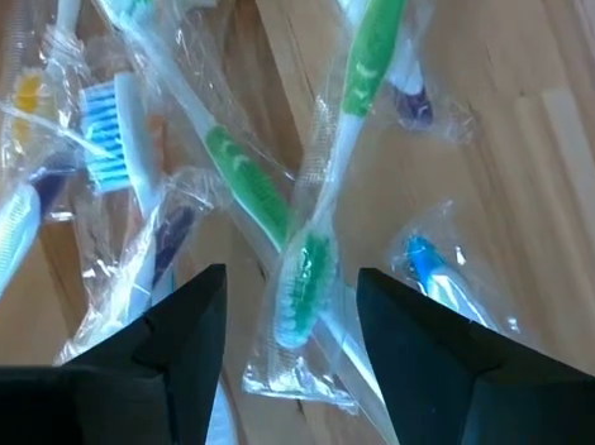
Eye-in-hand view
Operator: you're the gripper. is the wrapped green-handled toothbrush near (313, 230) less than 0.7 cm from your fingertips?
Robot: no
